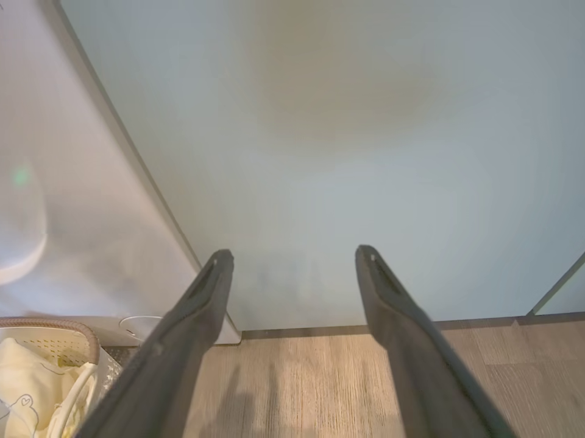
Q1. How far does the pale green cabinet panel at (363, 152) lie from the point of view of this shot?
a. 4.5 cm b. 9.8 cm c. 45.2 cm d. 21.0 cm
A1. d

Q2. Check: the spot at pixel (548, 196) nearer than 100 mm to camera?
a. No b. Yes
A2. a

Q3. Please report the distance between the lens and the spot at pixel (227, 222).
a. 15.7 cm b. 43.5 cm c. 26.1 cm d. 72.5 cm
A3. c

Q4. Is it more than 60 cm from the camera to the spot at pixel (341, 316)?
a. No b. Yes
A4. a

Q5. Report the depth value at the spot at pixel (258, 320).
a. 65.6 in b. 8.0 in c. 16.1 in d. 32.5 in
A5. c

